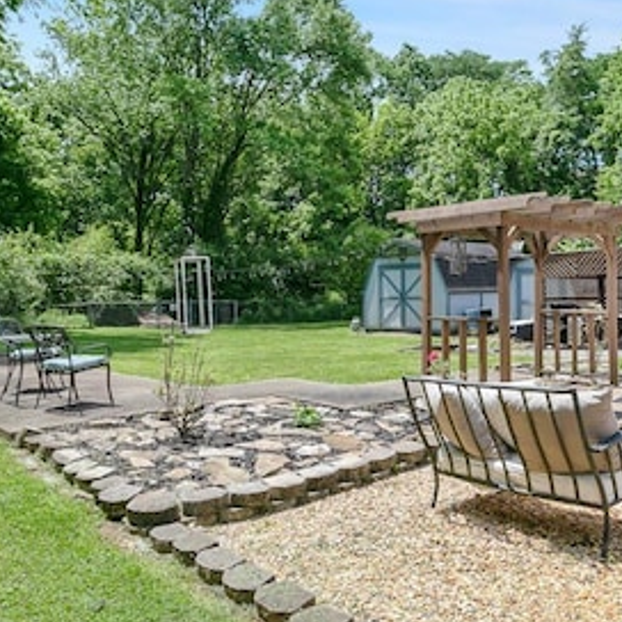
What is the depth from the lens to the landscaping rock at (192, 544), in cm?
344.3
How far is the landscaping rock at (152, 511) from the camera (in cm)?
380.9
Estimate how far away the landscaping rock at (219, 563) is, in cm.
322.1
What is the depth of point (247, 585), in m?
3.02
